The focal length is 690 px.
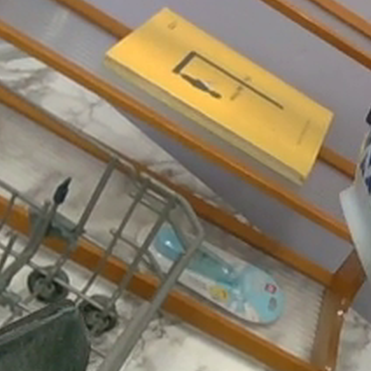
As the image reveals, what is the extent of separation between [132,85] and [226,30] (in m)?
0.257

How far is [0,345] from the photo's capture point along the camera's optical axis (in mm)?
118

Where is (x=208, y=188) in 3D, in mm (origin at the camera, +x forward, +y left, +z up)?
(870, -32, -4)

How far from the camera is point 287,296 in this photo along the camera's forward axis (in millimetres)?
752

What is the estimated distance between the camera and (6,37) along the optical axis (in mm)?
611

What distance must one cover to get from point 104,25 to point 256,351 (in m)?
0.356

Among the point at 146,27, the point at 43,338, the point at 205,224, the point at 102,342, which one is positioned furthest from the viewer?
the point at 205,224

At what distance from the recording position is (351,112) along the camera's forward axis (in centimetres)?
79.7

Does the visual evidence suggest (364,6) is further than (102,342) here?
Yes

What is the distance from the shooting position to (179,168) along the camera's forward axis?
2.869 ft

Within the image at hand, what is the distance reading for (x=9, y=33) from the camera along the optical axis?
60.9 centimetres

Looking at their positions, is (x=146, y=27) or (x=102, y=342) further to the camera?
(x=146, y=27)

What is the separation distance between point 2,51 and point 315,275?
47.5cm

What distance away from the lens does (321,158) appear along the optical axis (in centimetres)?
71.8

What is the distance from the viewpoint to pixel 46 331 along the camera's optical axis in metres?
0.132

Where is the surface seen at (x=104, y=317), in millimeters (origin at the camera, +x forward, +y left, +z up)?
(585, 66, -110)

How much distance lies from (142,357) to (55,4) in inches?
14.04
